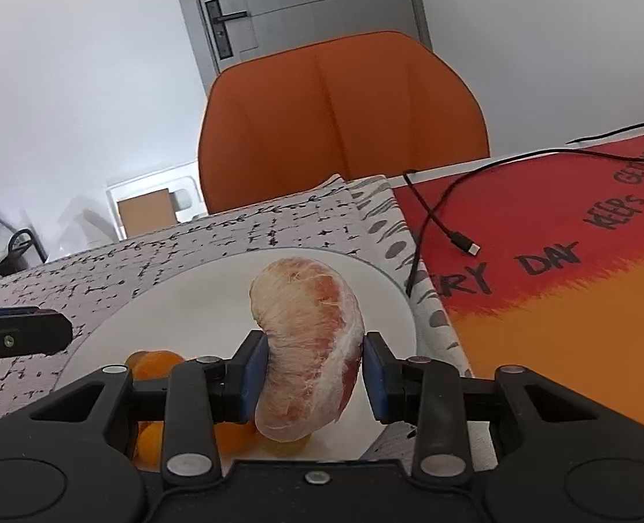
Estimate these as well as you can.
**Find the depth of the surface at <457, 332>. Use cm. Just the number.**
25.0

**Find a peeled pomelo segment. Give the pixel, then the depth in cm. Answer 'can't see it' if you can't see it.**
<308, 347>, 12.9 cm

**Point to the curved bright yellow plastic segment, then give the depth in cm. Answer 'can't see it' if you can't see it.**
can't see it

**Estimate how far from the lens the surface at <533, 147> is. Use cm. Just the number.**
102.3

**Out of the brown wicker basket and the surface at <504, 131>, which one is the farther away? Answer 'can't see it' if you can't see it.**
can't see it

